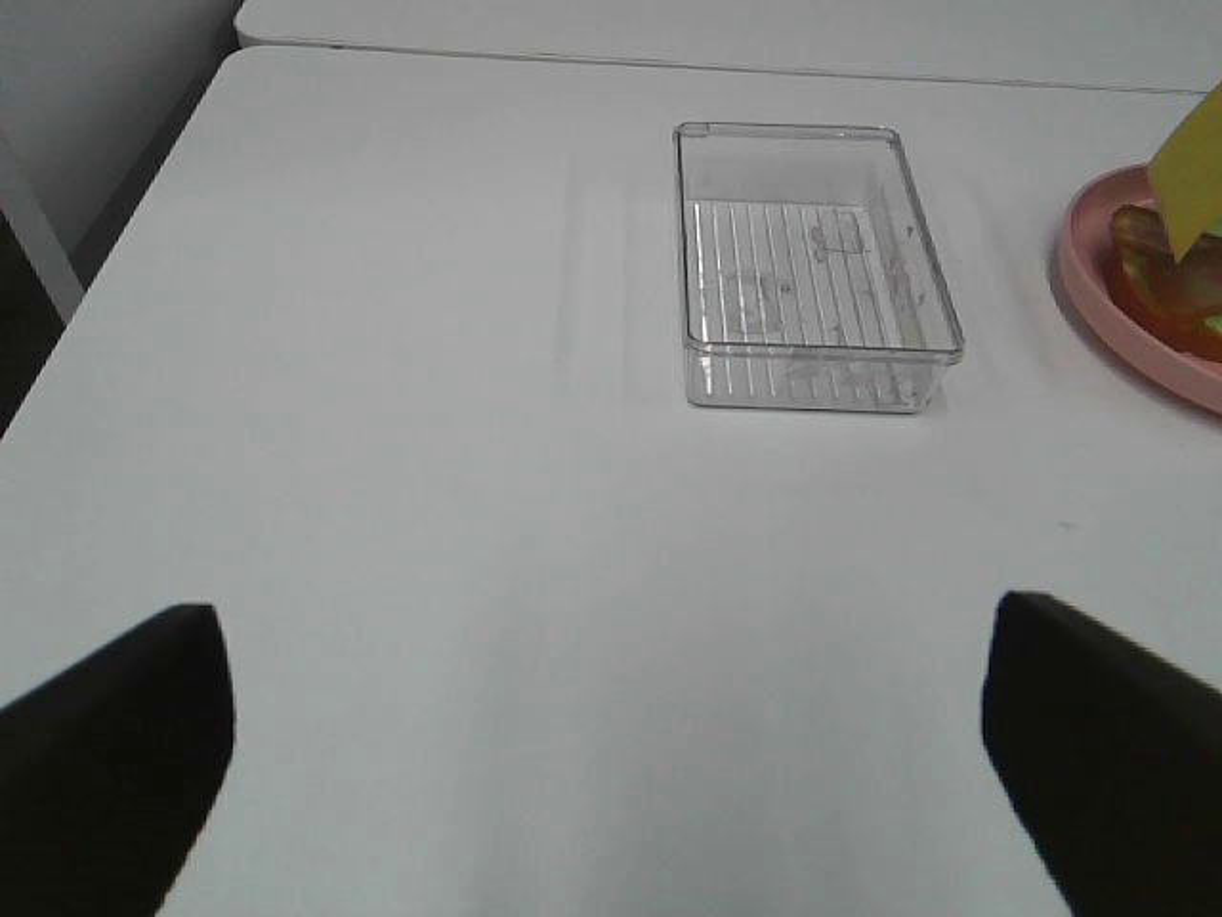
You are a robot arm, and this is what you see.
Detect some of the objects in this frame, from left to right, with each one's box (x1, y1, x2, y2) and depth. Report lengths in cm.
1. clear plastic basket: [674, 122, 962, 413]; 54.5 cm
2. pink plate: [1058, 166, 1222, 413]; 54.8 cm
3. brown food item: [1106, 204, 1222, 361]; 49.6 cm
4. yellow object: [1148, 86, 1222, 262]; 48.9 cm

